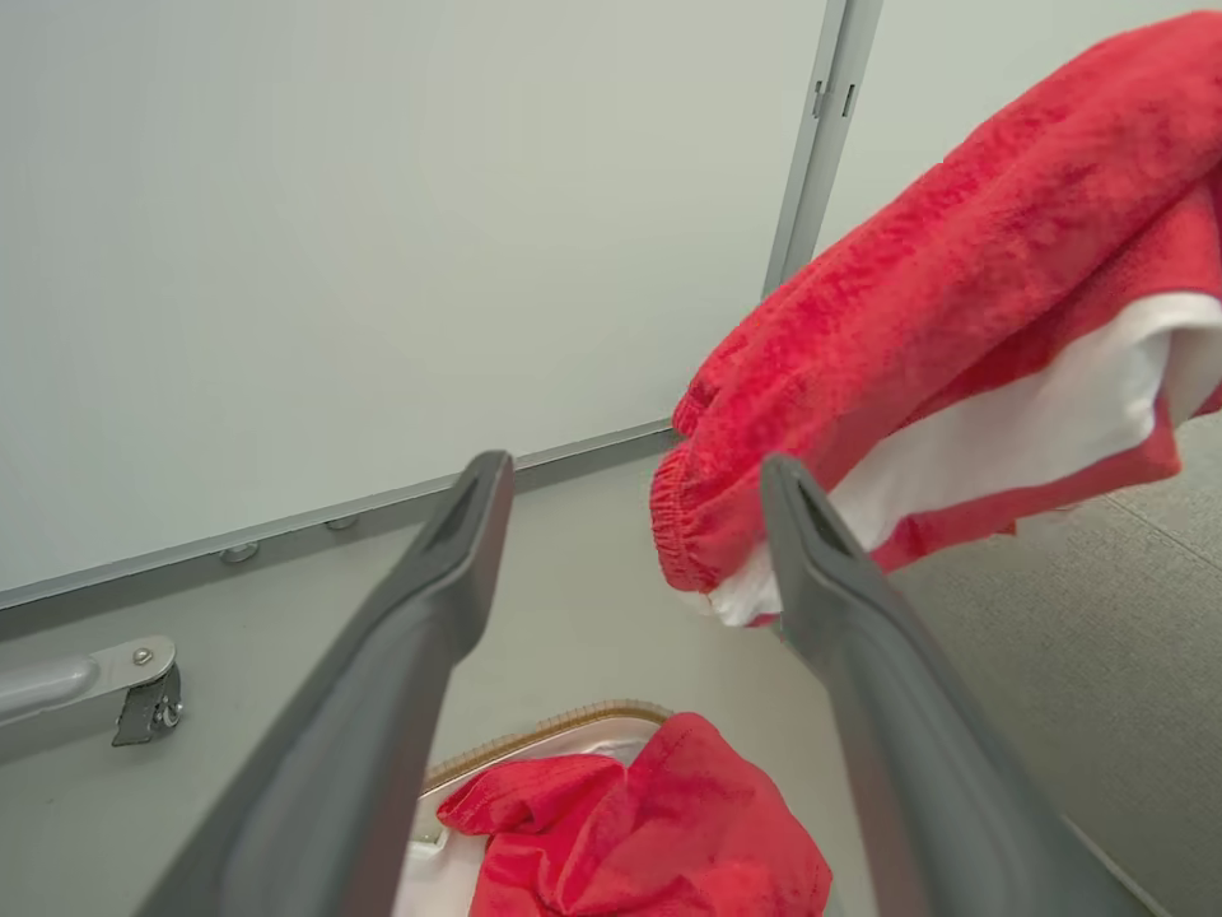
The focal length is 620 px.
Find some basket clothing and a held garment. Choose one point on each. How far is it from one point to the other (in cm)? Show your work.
Basket clothing: at (643, 841), depth ≈ 37.2 cm
Held garment: at (987, 280), depth ≈ 14.7 cm
Gap in the image plane ≈ 29.3 cm
Depth gap = 37.2 - 14.7 = 22.5 cm
Distance = sqrt(gap in the image plane^2 + depth gap^2) = sqrt(29.3^2 + 22.5^2) = 36.9 cm
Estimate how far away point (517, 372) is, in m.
0.700
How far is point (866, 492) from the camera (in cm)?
19.4
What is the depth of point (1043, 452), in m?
0.155
